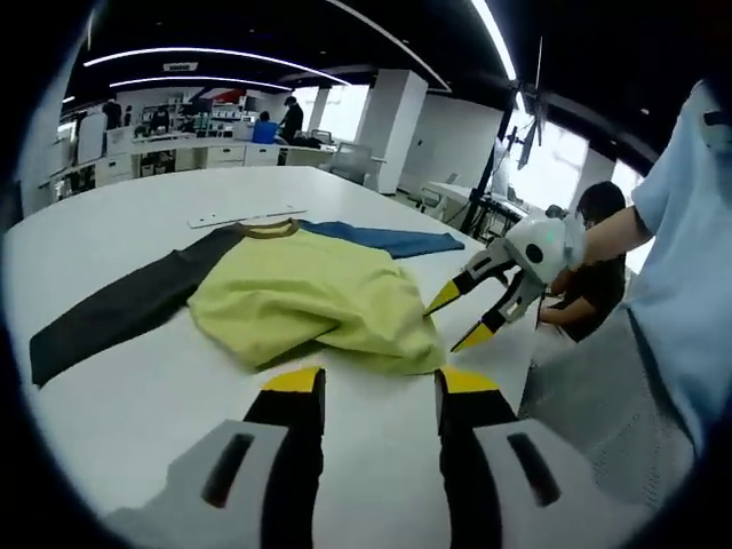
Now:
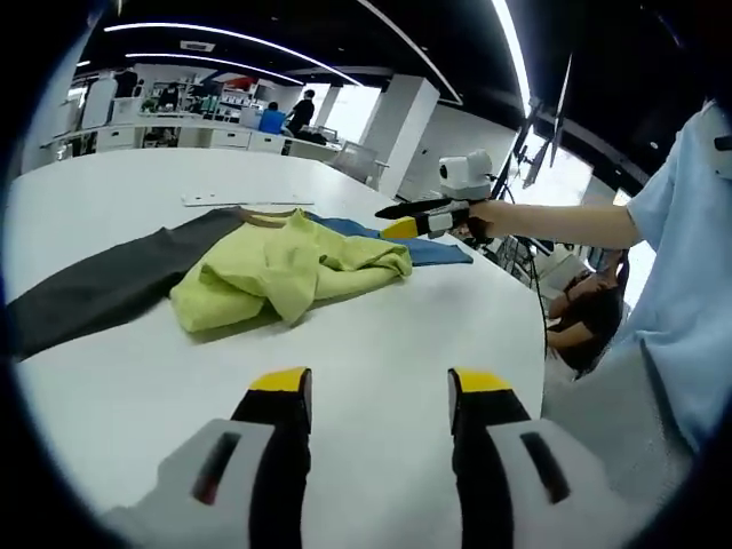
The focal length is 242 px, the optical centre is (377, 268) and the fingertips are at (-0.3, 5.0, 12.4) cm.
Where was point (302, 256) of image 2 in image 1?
[300, 262]
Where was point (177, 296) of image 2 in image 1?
[195, 309]
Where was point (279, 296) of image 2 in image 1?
[287, 303]
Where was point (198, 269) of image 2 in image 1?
[208, 282]
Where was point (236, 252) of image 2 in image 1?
[240, 263]
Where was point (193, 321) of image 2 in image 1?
[212, 334]
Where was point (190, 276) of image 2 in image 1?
[202, 289]
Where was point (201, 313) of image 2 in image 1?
[219, 325]
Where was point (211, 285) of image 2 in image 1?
[223, 297]
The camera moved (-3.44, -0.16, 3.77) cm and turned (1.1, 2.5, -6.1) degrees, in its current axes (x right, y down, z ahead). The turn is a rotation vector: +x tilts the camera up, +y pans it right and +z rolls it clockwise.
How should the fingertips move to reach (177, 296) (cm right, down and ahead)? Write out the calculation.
Same point in image 1: (195, 309)
Lens distortion: too large to triangulate
Depth: about 16.5 cm
Right of the camera: about -18.4 cm
Down from the camera: about 2.6 cm
From the fingertips = (right, down, depth) - fingertips = (-18.4, 2.6, 16.5) - (-0.3, 5.0, 12.4) = (-18.1, -2.4, 4.1) cm
Between the fingers? no
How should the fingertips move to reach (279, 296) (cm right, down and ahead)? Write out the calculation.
Same point in image 1: (287, 303)
Lens distortion: too large to triangulate
Depth: about 19.7 cm
Right of the camera: about -8.5 cm
Down from the camera: about 2.5 cm
From the fingertips = (right, down, depth) - fingertips = (-8.5, 2.5, 19.7) - (-0.3, 5.0, 12.4) = (-8.2, -2.5, 7.3) cm
Between the fingers? no
